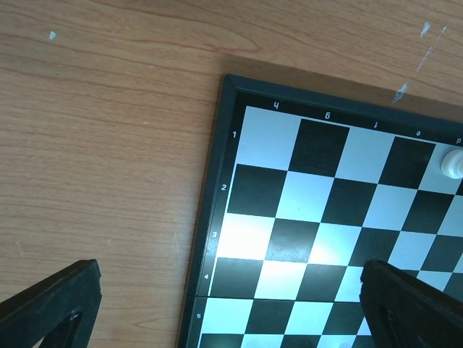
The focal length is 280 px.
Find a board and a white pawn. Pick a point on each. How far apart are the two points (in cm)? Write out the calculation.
Board: pixel (325, 184), depth ≈ 17.7 cm
White pawn: pixel (452, 163), depth ≈ 17.8 cm
Difference across the image ≈ 8.3 cm
Depth difference = 17.8 − 17.7 = 0.1 cm
Total distance = √(difference across the image² + depth difference²) = √(8.3² + 0.1²) = 8.3 cm
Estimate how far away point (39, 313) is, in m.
0.067
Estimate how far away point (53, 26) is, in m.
0.141
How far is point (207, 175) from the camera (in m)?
0.167
